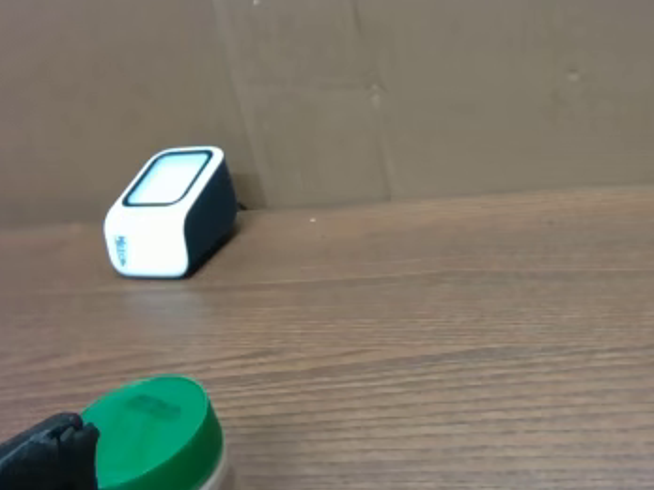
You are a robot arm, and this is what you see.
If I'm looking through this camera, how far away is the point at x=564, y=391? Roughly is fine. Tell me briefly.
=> I'd estimate 35 centimeters.
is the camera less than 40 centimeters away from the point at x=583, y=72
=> No
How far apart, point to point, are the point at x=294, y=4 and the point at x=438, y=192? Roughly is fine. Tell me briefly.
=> 24 centimeters or so.
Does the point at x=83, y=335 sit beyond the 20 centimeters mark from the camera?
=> Yes
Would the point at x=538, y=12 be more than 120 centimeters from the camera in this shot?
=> No
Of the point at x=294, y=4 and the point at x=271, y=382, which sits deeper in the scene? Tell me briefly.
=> The point at x=294, y=4, it's more distant.
